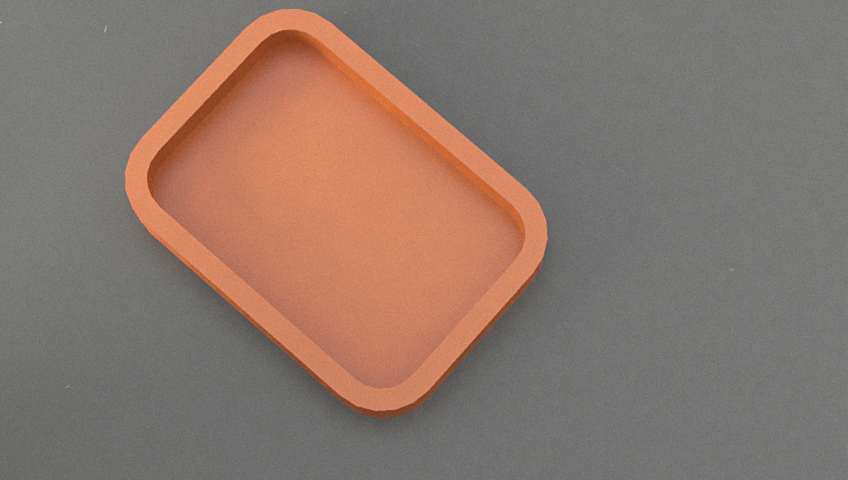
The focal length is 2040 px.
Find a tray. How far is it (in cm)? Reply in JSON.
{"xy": [337, 212], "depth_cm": 66.0}
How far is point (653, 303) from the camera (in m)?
0.656
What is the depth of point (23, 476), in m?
0.645
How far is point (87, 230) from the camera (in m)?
0.663
